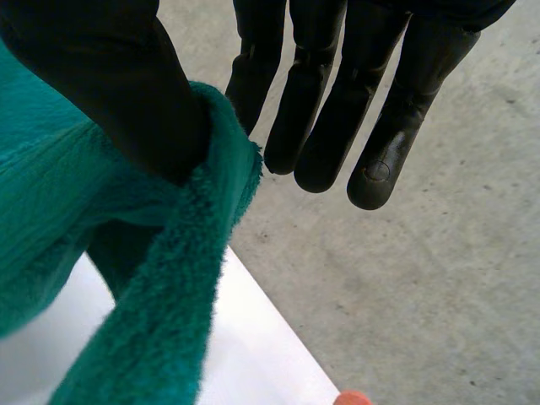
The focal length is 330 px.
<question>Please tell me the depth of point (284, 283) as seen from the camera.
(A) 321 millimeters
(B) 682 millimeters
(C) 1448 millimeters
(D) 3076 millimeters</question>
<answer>(B) 682 millimeters</answer>
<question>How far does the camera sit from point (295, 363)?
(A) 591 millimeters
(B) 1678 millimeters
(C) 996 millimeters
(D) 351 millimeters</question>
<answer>(A) 591 millimeters</answer>
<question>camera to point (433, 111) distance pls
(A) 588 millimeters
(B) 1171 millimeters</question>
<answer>(A) 588 millimeters</answer>
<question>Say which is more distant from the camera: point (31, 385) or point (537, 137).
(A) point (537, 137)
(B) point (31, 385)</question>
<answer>(A) point (537, 137)</answer>
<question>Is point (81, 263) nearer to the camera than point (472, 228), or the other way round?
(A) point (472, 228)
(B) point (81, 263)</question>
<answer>(B) point (81, 263)</answer>
